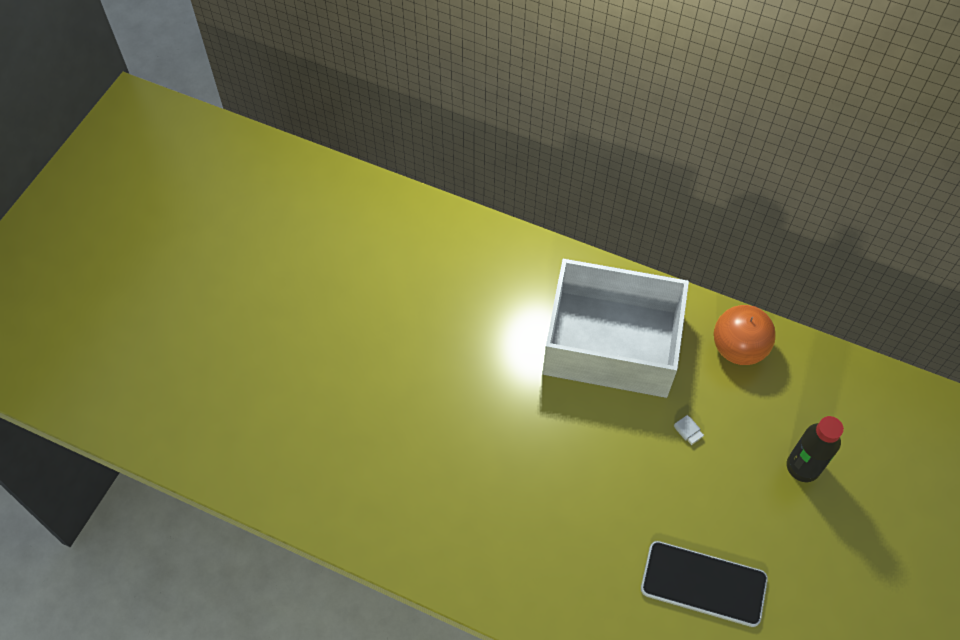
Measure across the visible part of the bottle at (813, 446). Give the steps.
True size ≈ 4.4 cm
Endpoints: (800, 438), (831, 458)
Size in the image = √((831 − 800)² + (458 − 438)²) = 37 px
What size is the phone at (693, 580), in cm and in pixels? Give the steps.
True size ≈ 14.9 cm
Endpoints: (646, 567), (763, 600)
Size in the image = √((763 − 646)² + (600 − 567)²) = 122 px
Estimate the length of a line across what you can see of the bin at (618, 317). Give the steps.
True size ≈ 16.2 cm
Endpoints: (606, 385), (627, 270)
Size in the image = √((627 − 606)² + (385 − 270)²) = 117 px
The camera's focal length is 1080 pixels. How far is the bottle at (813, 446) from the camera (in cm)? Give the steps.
Distance from the camera = focal length × true size / size in the image = 1080 × 4.4 / 37 = 128.4 cm
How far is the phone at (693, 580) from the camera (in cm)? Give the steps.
Distance from the camera = focal length × true size / size in the image = 1080 × 14.9 / 122 = 131.9 cm
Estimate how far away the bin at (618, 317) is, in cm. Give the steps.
Distance from the camera = focal length × true size / size in the image = 1080 × 16.2 / 117 = 149.5 cm
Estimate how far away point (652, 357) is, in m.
1.51
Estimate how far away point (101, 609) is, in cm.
214.4
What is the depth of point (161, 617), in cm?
213.7
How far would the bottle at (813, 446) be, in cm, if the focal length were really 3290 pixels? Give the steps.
Distance from the camera = focal length × true size / size in the image = 3290 × 4.4 / 37 = 391.2 cm
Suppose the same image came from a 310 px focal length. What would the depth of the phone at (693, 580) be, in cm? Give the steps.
Distance from the camera = focal length × true size / size in the image = 310 × 14.9 / 122 = 37.9 cm
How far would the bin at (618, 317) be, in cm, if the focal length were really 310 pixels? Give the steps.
Distance from the camera = focal length × true size / size in the image = 310 × 16.2 / 117 = 42.9 cm
